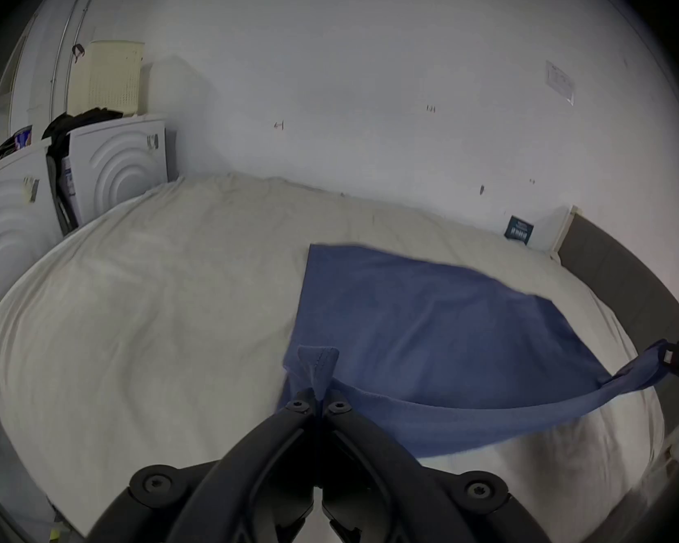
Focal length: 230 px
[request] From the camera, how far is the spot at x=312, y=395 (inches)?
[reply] 3.9 inches.
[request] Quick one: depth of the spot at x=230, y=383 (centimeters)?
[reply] 20.5 centimeters.
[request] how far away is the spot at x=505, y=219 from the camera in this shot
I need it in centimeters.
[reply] 100.2 centimeters.
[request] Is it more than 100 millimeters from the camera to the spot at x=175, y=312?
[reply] Yep.
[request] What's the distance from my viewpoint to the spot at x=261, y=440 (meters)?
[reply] 0.059 meters.
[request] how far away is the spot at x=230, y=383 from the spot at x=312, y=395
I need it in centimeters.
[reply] 15.7 centimeters.
